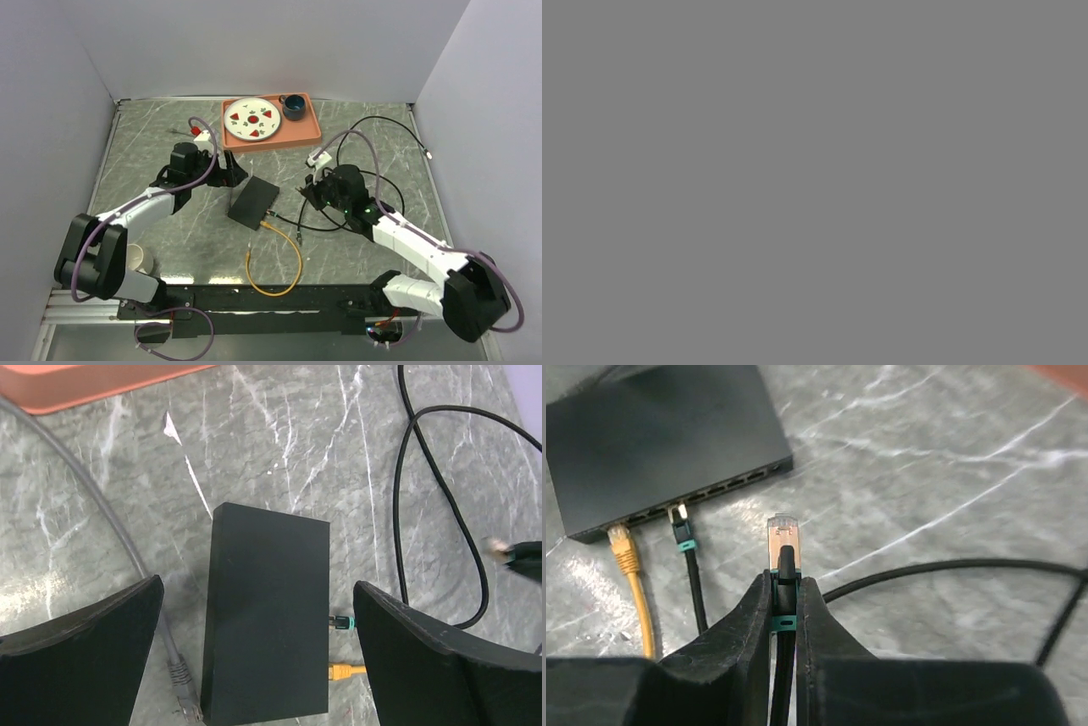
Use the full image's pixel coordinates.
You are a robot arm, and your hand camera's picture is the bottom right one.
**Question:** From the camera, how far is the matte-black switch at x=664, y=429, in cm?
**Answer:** 28.1 cm.

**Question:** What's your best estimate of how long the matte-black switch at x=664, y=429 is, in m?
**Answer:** I'd put the matte-black switch at x=664, y=429 at 0.156 m.

